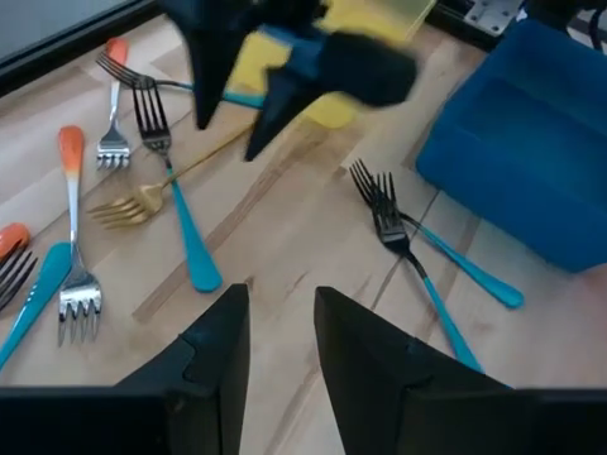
> Which side of the photo, top or bottom, should a crop start from so that the orange-and-white handle @ x=70, y=137 disappears before the gold utensil @ x=125, y=212?
A. top B. bottom
A.
> Which side of the frame should the arm head for if it wants to avoid the gold utensil @ x=125, y=212: left or right?
A. right B. left
A.
> Which side of centre would the teal handle @ x=56, y=267 appear on in a copy of this photo wrongly mirrored left-to-right once, left or right?
A. right B. left
A.
